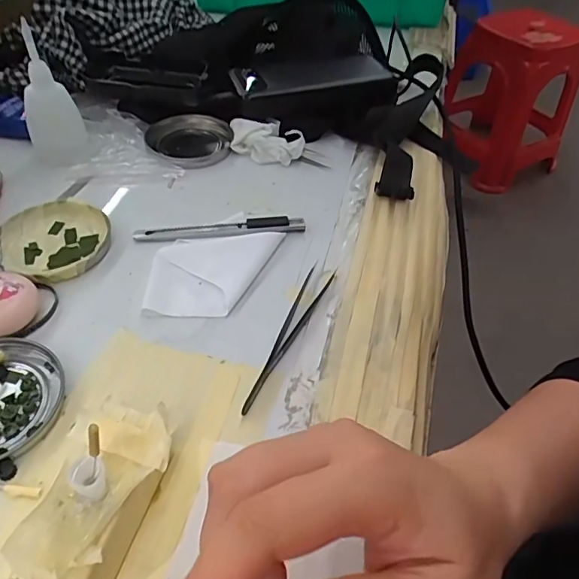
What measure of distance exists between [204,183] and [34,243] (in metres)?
0.139

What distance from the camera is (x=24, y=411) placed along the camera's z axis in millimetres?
275

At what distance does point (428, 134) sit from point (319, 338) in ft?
0.884

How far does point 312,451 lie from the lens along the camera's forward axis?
0.170 metres

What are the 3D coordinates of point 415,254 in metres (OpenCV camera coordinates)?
(0.093, -0.026, 0.374)

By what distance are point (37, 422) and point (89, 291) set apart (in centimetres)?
9.9

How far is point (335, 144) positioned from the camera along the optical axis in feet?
1.577

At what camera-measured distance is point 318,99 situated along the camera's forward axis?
46.0 cm

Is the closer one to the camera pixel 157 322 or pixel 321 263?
pixel 157 322

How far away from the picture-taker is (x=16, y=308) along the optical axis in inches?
11.96

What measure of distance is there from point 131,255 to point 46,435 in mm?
142

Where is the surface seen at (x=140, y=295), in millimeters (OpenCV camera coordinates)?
(-99, 4, 336)

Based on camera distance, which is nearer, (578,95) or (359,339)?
(359,339)

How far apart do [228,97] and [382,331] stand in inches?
11.08

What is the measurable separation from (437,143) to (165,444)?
15.09 inches

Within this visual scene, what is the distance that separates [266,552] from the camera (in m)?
0.141

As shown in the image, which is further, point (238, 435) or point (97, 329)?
point (97, 329)

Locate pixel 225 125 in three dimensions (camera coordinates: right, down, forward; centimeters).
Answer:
(-6.0, -15.6, 48.1)

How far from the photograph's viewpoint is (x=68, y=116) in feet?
1.388

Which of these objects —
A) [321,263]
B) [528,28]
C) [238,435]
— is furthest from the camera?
[528,28]

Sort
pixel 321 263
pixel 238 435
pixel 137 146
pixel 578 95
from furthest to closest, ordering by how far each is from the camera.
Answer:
pixel 578 95 → pixel 137 146 → pixel 321 263 → pixel 238 435

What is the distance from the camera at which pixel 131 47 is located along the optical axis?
1.723 ft

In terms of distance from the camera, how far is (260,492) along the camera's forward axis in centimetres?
15.6
